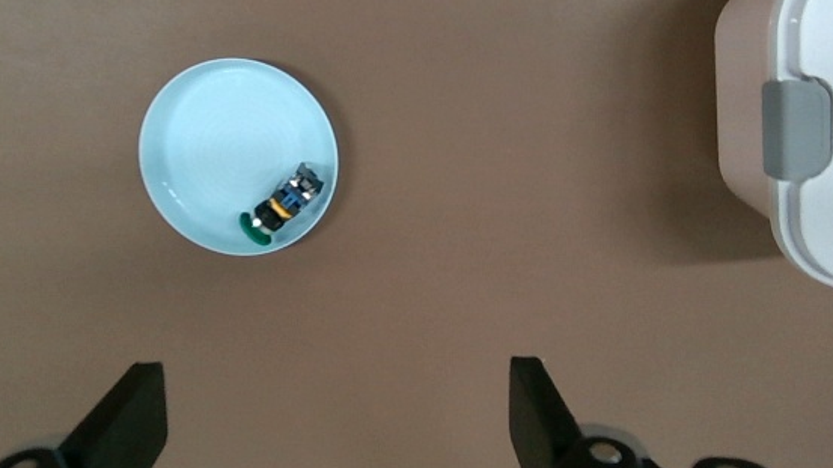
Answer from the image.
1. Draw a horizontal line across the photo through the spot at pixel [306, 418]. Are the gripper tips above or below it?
Above
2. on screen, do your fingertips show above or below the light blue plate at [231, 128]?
Below
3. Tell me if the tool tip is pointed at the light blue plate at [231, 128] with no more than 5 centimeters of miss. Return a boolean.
False
